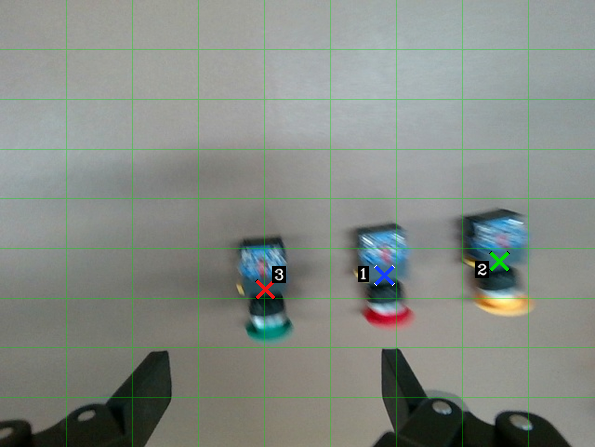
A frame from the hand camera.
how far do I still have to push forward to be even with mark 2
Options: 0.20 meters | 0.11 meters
0.11 meters
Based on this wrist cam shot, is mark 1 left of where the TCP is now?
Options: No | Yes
No
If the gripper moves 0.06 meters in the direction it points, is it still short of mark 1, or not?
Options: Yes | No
Yes
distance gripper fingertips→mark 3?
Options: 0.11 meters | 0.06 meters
0.11 meters
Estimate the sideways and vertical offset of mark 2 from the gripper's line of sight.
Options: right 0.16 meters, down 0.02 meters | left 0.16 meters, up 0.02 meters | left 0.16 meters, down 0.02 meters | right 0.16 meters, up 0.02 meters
right 0.16 meters, up 0.02 meters
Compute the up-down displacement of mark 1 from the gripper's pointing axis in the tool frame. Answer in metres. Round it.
up 0.01 meters
